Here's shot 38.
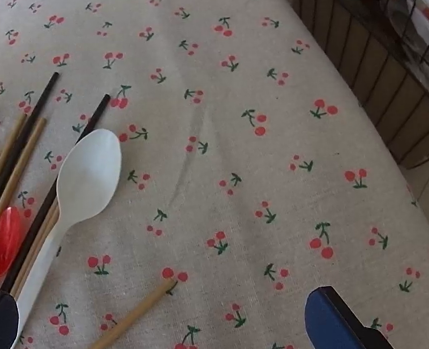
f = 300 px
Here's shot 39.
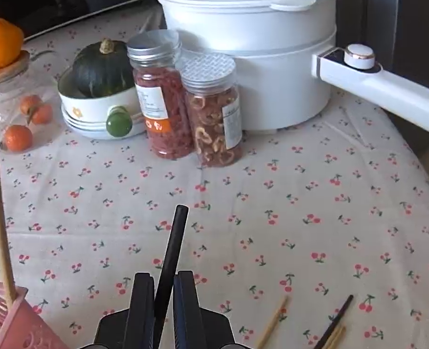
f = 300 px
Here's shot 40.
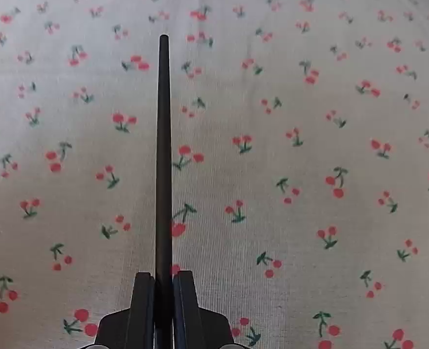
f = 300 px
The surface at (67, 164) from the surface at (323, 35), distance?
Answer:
19.6cm
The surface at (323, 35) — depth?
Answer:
24.4cm
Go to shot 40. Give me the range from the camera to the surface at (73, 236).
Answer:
16.2cm
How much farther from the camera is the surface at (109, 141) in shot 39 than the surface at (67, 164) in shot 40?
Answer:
30.2cm
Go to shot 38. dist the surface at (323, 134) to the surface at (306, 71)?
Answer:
4.4cm
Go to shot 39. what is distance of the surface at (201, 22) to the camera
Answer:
36.6cm
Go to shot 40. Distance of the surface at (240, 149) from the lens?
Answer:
19.3cm
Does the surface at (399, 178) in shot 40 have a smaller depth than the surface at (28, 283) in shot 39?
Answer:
yes
